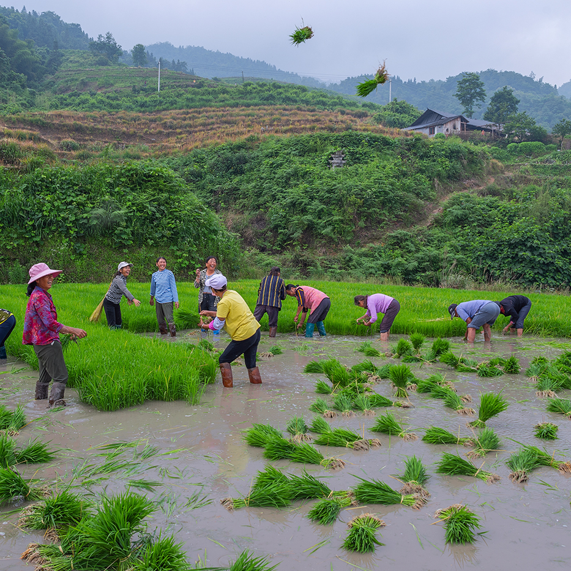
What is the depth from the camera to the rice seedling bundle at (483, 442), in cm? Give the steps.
Opposite edges: (467, 453), (497, 436)
Real size across the view ≈ 31.8 cm
Apparent size = √((497 − 467)² + (453 − 436)²) = 34 px
Focal length ≈ 490 px
Distance = focal length × real size / apparent size = 490 × 31.8 / 34 = 458.3 cm
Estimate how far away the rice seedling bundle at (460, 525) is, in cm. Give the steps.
Opposite edges: (435, 517), (478, 517)
Real size across the view ≈ 27.1 cm
Apparent size = 478 − 435 = 43 px
Distance = focal length × real size / apparent size = 490 × 27.1 / 43 = 308.8 cm
